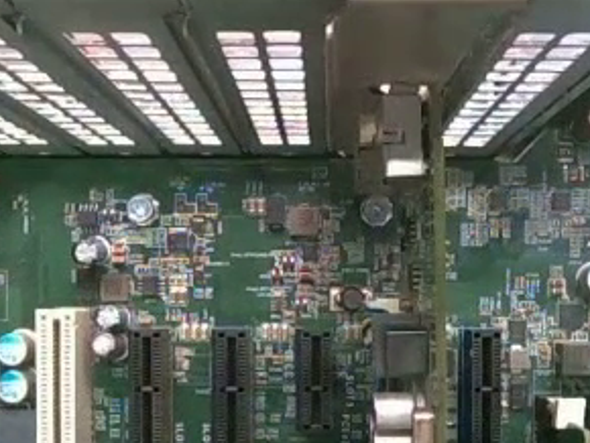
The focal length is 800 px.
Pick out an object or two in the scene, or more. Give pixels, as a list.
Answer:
- gpu [438,423]

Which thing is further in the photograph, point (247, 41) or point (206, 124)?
point (206, 124)

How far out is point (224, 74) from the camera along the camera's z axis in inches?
5.17

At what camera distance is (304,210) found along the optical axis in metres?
0.203

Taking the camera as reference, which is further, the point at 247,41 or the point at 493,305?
the point at 493,305

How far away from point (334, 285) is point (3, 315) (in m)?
0.084

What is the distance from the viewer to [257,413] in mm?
199

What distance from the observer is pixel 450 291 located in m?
0.200

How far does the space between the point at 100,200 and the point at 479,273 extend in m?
0.097

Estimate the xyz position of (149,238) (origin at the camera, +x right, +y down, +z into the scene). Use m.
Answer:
(-0.036, 0.005, 0.204)

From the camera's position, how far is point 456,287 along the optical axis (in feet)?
0.657

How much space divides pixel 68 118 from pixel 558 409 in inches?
4.86

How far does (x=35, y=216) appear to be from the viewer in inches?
8.11

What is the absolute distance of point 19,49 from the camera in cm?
11.8

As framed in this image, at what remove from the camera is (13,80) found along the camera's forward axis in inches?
5.35

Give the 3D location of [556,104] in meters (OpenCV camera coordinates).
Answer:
(0.049, -0.022, 0.150)

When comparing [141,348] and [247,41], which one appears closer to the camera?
[247,41]

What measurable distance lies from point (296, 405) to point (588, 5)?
0.125 meters
